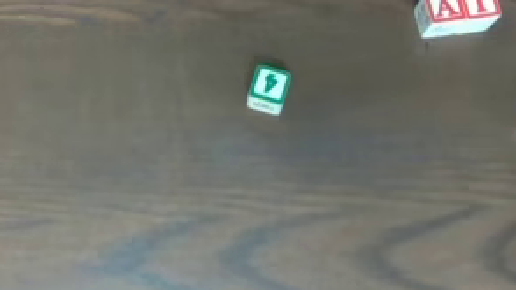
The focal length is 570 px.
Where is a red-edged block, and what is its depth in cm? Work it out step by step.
Pixel: (455, 11)
Edge pixels: (417, 16), (498, 6)
Apparent span = sqrt((498 - 417)^2 + (16 - 6)^2) = 82 px
Actual span: about 6.5 cm
Depth = focal length * actual span / apparent span = 570 * 6.5 / 82 = 45.2 cm
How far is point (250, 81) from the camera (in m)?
0.506
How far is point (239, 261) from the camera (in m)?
0.466
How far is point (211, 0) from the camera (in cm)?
52.8
